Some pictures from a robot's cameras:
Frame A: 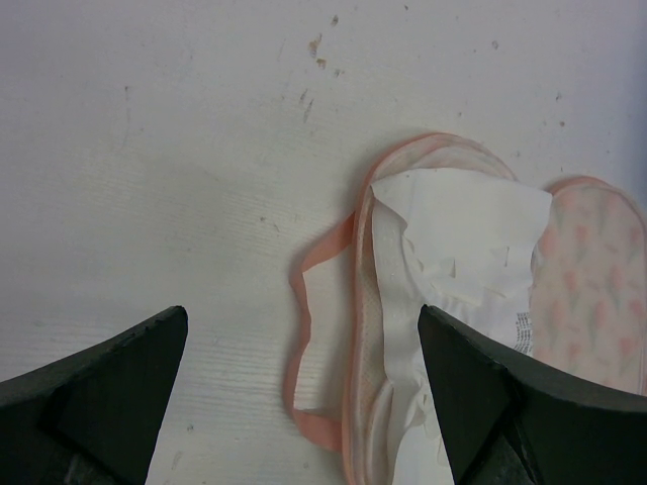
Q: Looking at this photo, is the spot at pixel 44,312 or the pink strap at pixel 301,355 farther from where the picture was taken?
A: pink strap at pixel 301,355
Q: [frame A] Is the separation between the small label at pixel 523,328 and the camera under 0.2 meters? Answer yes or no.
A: No.
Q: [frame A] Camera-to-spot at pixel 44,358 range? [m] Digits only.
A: 0.240
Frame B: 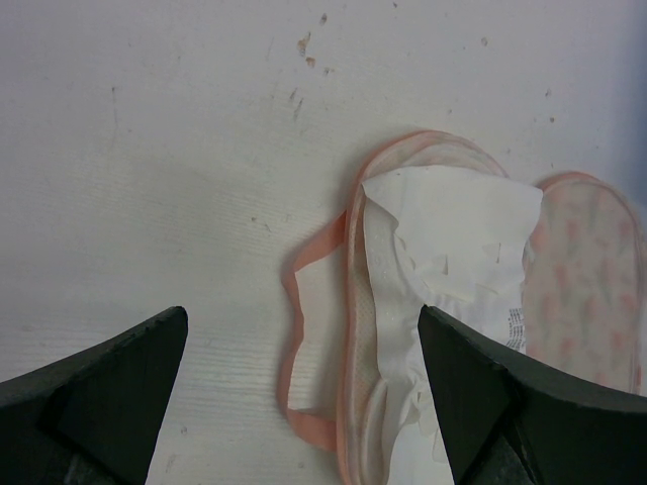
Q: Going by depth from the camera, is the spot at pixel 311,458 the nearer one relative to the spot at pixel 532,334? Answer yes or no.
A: Yes.
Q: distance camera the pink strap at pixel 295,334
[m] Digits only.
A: 0.297
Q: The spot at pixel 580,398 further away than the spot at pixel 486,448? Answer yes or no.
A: No.
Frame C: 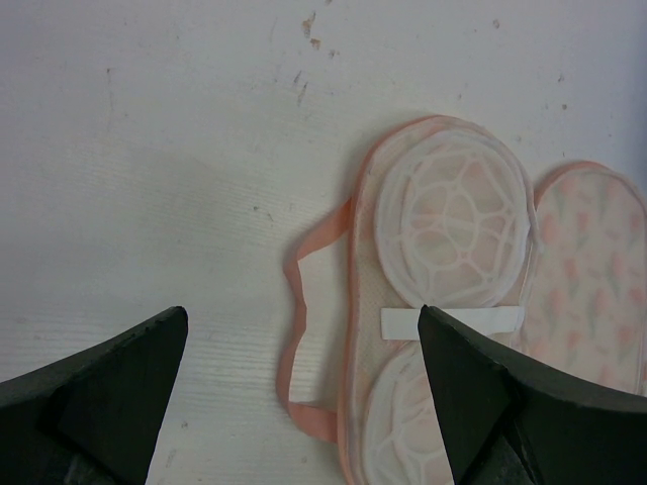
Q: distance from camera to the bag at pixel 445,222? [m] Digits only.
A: 0.335
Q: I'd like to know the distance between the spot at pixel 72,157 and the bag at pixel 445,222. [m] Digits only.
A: 0.275
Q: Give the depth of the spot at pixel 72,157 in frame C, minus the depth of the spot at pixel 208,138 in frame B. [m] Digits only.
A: -0.039
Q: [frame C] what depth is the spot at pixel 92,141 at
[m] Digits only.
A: 0.241
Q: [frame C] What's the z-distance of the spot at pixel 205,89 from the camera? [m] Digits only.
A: 0.265
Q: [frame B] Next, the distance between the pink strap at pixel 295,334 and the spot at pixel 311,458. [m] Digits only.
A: 0.097
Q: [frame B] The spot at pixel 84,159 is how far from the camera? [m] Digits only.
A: 0.249
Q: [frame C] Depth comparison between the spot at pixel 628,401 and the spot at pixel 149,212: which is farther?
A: spot at pixel 149,212
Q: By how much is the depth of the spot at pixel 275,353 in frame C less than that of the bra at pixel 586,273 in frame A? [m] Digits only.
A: 0.122
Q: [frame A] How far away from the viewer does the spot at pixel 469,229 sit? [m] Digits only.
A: 0.299
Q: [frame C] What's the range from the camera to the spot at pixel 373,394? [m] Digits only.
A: 0.309
